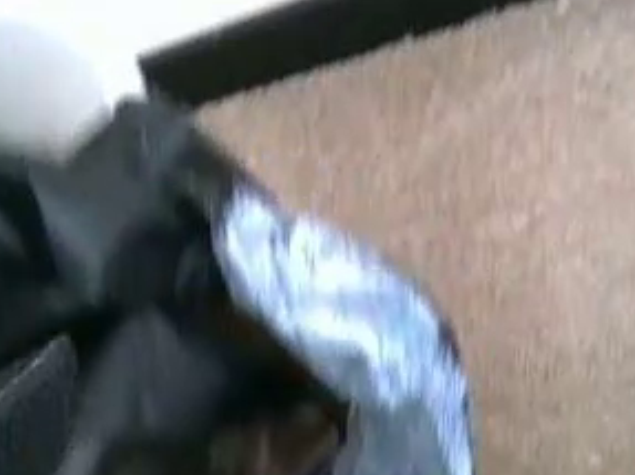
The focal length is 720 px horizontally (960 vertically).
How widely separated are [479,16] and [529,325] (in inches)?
9.03

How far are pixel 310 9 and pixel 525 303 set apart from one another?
267 mm

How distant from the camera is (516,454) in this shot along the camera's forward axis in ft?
1.330

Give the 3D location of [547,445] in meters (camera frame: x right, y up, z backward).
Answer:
(0.131, -0.089, -0.403)

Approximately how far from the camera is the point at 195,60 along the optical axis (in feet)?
2.105

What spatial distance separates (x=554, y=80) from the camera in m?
0.539

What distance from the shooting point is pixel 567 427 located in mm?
404

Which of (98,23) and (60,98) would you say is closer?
(60,98)

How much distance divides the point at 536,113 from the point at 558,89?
0.86 inches

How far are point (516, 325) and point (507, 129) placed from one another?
0.130 m

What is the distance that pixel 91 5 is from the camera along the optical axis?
62.4cm

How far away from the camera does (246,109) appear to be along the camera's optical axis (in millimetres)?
647

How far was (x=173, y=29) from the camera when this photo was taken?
632 millimetres

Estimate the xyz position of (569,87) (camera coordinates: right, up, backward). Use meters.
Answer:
(0.181, 0.080, -0.531)

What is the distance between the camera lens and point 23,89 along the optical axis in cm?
28.8

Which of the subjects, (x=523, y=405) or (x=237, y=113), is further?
(x=237, y=113)

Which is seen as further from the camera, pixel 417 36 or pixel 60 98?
pixel 417 36
